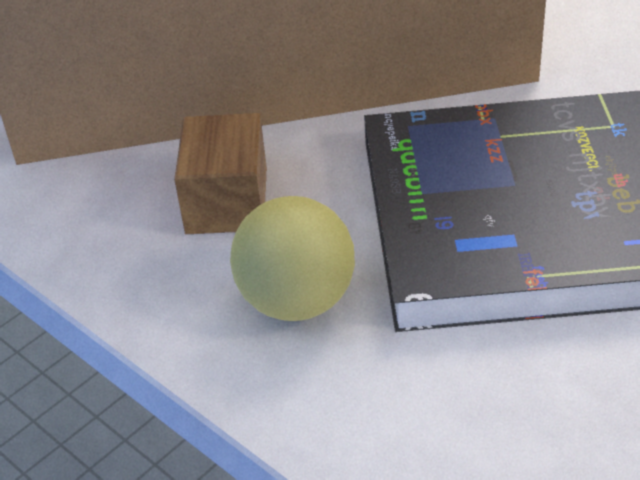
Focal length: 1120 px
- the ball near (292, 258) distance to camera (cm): 48.1
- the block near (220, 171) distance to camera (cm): 54.2
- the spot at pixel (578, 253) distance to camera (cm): 51.3
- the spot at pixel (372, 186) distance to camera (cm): 58.6
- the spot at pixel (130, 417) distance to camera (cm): 146.3
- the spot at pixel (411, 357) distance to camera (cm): 49.9
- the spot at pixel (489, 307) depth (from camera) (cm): 50.6
